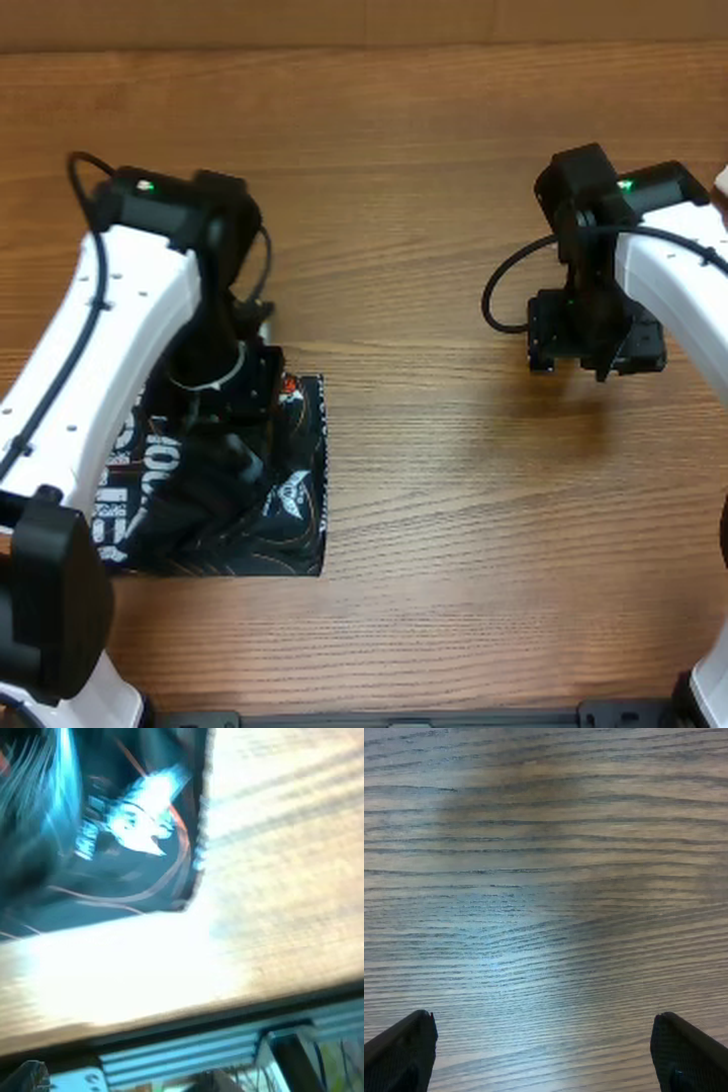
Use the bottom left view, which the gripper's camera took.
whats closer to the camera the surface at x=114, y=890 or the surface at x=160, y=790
the surface at x=160, y=790
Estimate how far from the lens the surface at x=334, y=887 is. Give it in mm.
approximately 284 millimetres
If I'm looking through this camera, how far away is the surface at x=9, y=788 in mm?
approximately 162 millimetres
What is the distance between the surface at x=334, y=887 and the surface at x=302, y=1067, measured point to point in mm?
approximately 150 millimetres
